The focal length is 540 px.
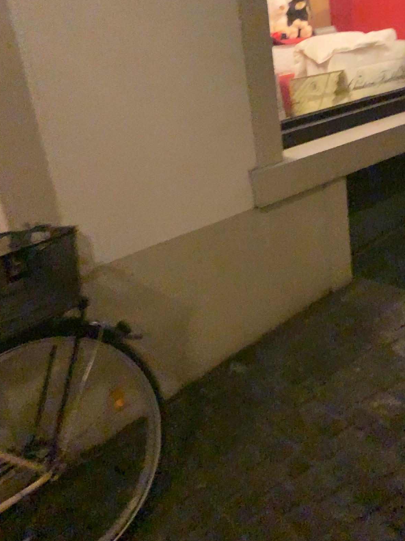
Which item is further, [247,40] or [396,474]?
[247,40]

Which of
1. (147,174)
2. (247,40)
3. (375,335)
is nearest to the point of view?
(147,174)

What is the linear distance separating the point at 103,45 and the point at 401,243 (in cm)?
200

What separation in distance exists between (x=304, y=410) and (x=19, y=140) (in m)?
1.29

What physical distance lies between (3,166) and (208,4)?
929 mm

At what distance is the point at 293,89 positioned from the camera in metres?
3.04

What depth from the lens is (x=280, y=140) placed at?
100 inches

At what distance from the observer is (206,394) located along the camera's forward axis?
212 centimetres

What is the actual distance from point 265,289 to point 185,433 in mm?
724

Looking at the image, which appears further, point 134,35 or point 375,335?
point 375,335

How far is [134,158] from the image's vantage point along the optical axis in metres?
1.82

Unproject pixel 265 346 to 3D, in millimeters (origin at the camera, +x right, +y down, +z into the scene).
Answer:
(270, 322, 2342)

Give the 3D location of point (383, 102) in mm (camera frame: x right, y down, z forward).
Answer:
(1013, -942, 3016)

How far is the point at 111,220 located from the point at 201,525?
3.18 feet

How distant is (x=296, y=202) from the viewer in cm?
237

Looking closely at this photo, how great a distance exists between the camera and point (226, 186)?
2109mm

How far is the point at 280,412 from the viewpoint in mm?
1952

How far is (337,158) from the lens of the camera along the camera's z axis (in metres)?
2.44

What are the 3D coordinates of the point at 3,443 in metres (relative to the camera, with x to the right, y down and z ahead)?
(-0.61, 0.53, 1.71)

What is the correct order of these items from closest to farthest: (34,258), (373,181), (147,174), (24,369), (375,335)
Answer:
(34,258), (24,369), (147,174), (375,335), (373,181)

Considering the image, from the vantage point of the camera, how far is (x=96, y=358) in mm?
1866

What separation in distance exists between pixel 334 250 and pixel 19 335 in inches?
67.4
